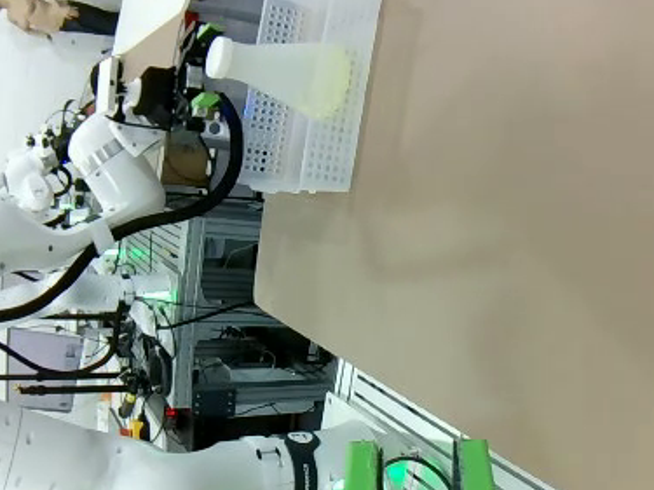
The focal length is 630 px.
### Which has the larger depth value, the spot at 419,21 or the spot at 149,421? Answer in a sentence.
It's the spot at 149,421.

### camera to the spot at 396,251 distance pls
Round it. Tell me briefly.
About 68 centimetres from the camera.

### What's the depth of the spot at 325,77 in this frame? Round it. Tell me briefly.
72 centimetres.

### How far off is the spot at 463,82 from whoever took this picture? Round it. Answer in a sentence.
I'd estimate 61 centimetres.

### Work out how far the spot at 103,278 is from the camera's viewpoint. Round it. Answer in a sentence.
That's 174 centimetres.

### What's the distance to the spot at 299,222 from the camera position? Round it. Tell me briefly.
88 centimetres.

